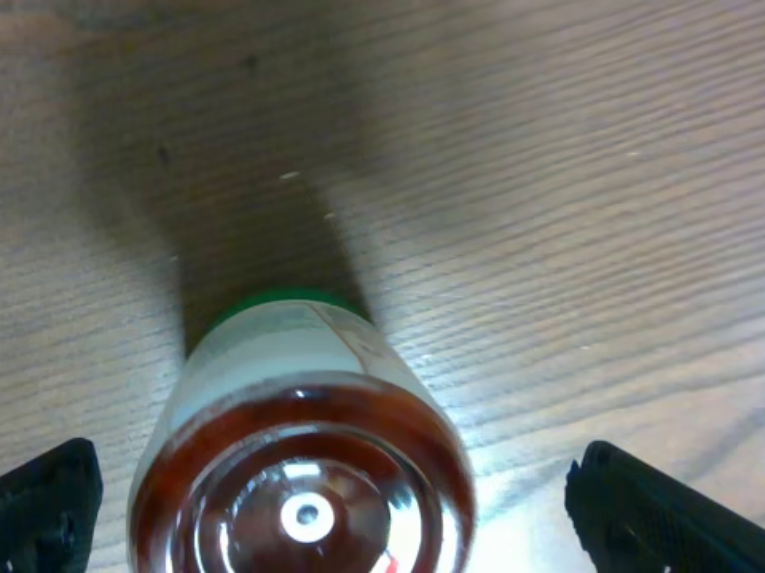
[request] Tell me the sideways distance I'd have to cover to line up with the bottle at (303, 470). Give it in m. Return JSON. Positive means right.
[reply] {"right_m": -0.004}
